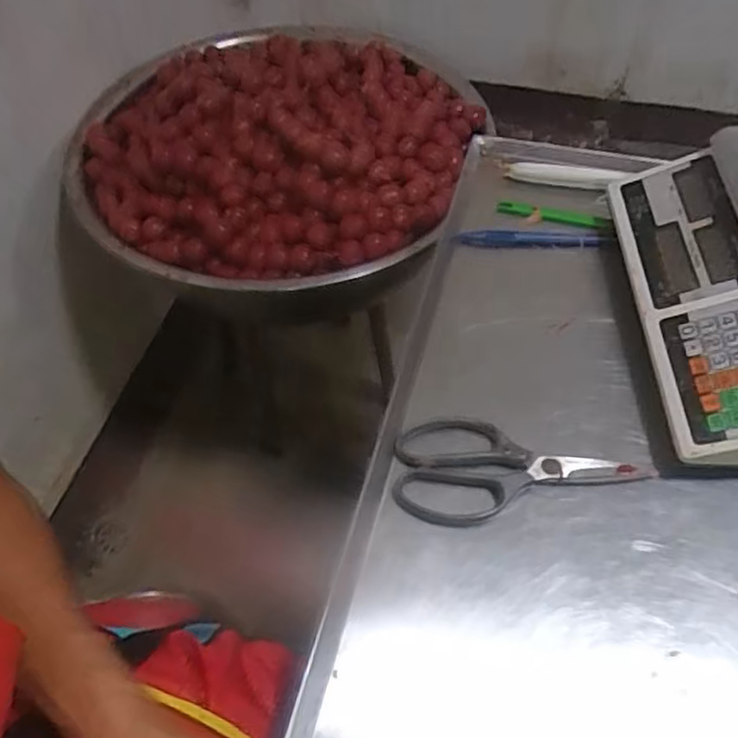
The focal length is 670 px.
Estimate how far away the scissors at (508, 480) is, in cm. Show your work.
Opposite edges: (399, 476), (655, 476)
Actual size across the view ≈ 20.7 cm
Apparent size = 655 - 399 = 256 px
Distance from the camera = focal length · actual size / apparent size = 670 · 20.7 / 256 = 54.2 cm
